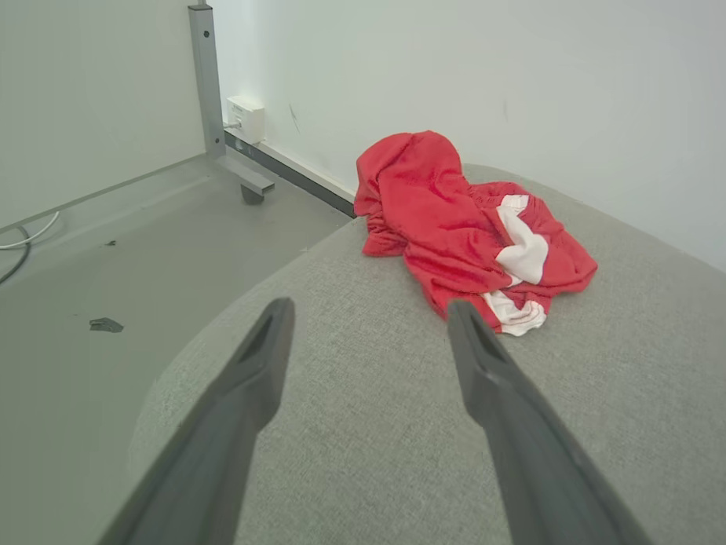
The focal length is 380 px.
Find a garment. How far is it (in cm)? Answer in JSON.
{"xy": [458, 228], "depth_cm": 31.4}
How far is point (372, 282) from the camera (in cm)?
30.6
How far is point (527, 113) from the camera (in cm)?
59.0
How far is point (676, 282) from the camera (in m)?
0.35
